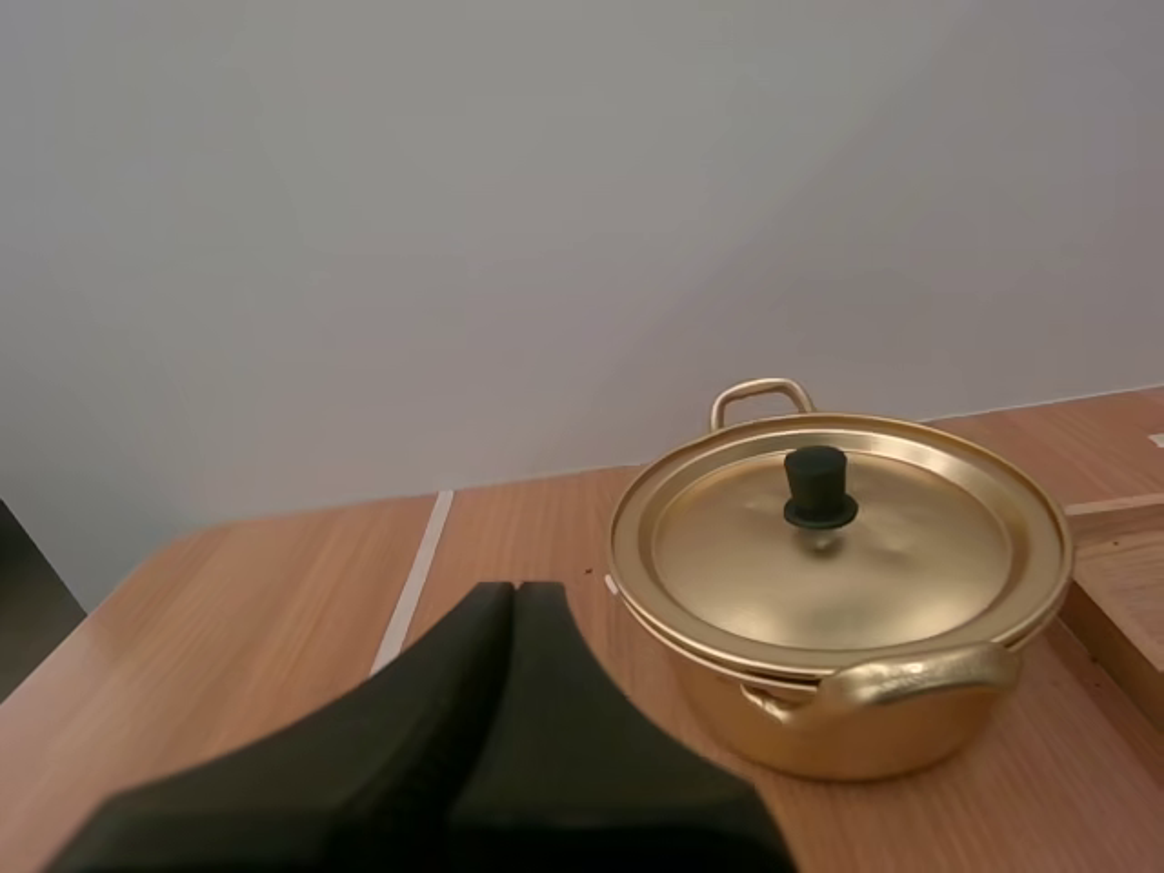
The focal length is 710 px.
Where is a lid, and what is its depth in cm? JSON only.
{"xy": [810, 544], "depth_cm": 26.0}
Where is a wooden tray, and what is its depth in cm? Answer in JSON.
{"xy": [1113, 610], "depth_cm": 27.4}
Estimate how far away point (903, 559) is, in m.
0.25
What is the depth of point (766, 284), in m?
0.44
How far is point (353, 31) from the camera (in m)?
0.37
